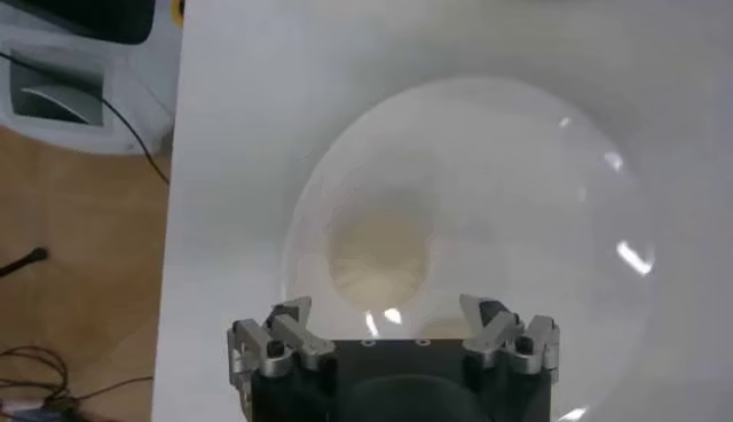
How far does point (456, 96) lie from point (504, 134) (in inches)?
2.10

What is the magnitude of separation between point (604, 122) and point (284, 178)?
0.28 meters

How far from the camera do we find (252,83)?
29.8 cm

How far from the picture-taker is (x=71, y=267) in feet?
3.52

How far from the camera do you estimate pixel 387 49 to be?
31.0 cm

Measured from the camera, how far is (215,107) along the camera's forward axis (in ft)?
0.97

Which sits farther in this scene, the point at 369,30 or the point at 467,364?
the point at 369,30

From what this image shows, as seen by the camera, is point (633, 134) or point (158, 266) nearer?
point (633, 134)

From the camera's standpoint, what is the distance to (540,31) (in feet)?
1.07

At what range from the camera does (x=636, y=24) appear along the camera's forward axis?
33.5 cm

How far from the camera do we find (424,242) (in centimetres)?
31.7

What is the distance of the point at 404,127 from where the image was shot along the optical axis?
0.30 m

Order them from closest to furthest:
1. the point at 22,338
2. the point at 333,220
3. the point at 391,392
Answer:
1. the point at 391,392
2. the point at 333,220
3. the point at 22,338

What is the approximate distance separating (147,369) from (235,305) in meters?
1.05

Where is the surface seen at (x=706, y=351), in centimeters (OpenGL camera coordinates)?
(32.2, -13.0, -36.2)

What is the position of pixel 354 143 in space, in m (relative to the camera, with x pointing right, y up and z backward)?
(-0.013, 0.055, -0.296)

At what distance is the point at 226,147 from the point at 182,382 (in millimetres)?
192

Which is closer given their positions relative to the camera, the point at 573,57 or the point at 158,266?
the point at 573,57

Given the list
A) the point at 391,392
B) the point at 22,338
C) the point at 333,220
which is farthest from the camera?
the point at 22,338

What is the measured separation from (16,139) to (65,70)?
43.2 centimetres

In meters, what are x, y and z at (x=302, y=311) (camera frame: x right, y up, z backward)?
(-0.035, -0.050, -0.197)

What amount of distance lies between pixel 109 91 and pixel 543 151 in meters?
0.84

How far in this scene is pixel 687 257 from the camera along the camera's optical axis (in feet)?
1.16
